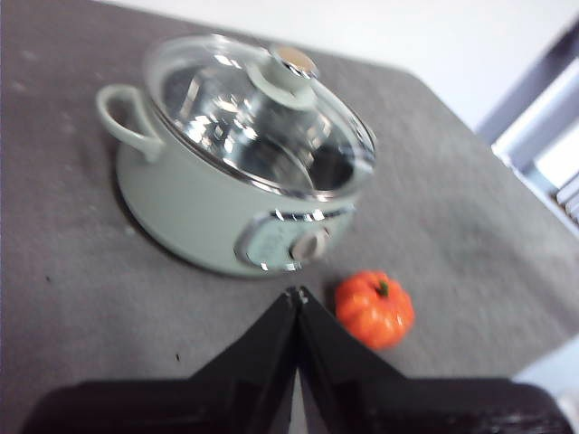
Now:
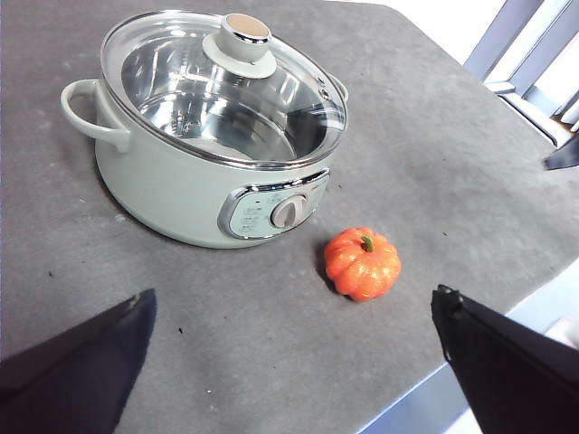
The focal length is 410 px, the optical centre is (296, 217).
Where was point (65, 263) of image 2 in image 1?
[66, 269]
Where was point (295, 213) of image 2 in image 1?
[316, 248]
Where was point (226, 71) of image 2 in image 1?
[265, 100]
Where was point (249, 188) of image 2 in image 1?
[273, 214]
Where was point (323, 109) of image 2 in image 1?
[352, 150]
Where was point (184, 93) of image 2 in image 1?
[215, 118]
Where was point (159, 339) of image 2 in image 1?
[154, 364]
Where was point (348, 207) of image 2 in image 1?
[360, 251]
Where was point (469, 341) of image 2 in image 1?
on the gripper
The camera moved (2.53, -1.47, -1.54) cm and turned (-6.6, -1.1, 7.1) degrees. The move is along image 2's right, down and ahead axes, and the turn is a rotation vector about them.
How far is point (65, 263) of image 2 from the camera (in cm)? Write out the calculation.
Same point in image 1: (66, 269)
Lens distortion: small
With the camera's turn undone = (66, 269) rotated by (6.6, 1.1, -7.1) degrees = (84, 248)
Parallax in x = 84 − 65 = 19 px
Pixels from centre = 84 − 296 = -212 px
Depth = (focal length × move right − pixels from centre × move ahead) / parallax = (410 × 2.53 − (-212) × (-1.54)) / 19 = (1037.3 − 326.48) / 19 = 710.82 / 19 = 37.4 cm
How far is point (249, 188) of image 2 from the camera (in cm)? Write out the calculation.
Same point in image 1: (273, 214)
Lens distortion: small
With the camera's turn undone = (273, 214) rotated by (6.6, 1.1, -7.1) degrees = (278, 169)
Parallax in x = 278 − 249 = 29 px
Pixels from centre = 278 − 296 = -18 px
Depth = (focal length × move right − pixels from centre × move ahead) / parallax = (410 × 2.53 − (-18) × (-1.54)) / 29 = (1037.3 − 27.72) / 29 = 1009.58 / 29 = 34.8 cm
